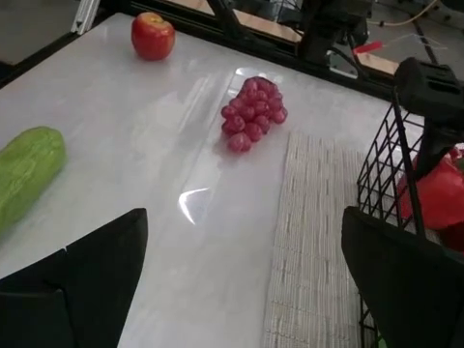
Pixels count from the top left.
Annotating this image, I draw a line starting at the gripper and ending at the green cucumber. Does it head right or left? left
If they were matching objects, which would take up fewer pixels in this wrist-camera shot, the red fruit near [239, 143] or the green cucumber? the red fruit
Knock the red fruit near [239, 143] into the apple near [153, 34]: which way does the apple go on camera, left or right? left
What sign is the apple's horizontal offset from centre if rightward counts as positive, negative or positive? negative
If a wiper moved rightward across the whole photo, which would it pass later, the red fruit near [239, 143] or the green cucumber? the red fruit
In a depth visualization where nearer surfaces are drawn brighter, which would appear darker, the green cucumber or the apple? the apple
